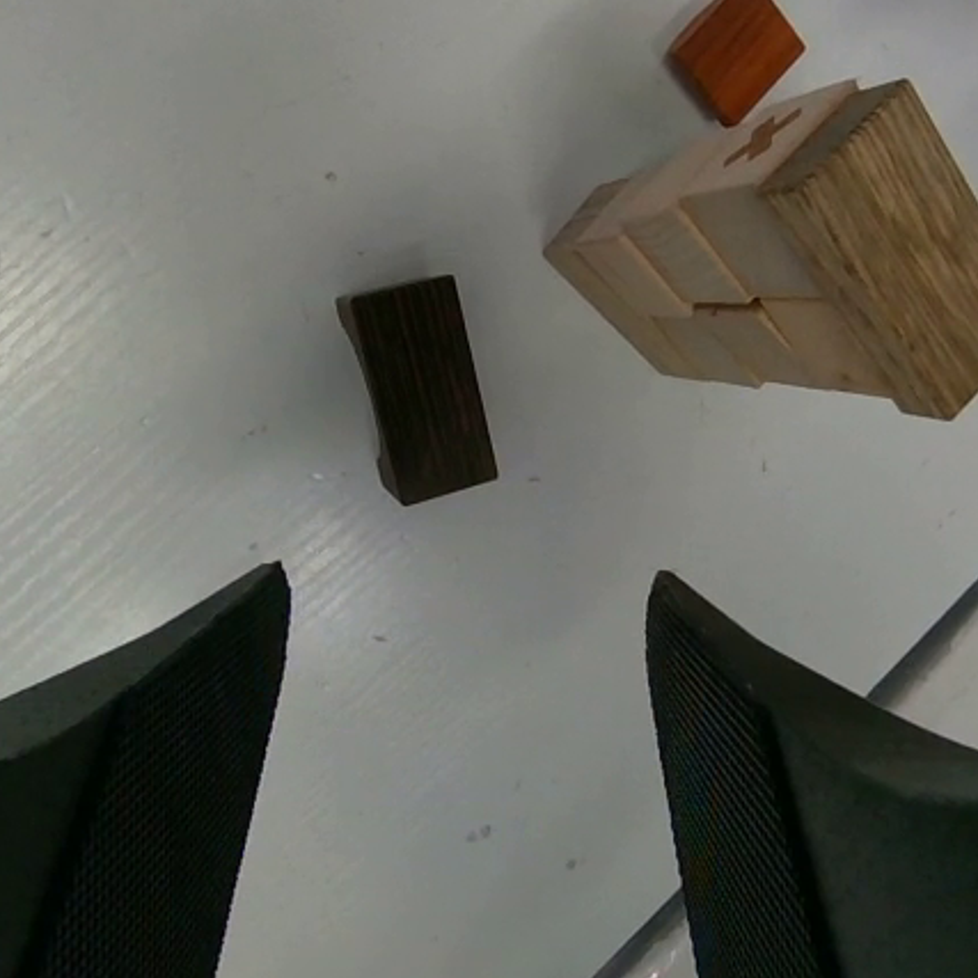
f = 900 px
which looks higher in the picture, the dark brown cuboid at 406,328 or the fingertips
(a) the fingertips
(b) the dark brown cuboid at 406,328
b
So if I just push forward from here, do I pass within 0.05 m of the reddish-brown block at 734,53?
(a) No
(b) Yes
a
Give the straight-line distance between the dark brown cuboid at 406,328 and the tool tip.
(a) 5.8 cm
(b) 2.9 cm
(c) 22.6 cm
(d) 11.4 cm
d
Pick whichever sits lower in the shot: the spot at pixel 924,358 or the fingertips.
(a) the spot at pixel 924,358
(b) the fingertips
b
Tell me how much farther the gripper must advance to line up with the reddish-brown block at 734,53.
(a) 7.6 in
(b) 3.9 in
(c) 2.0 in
a
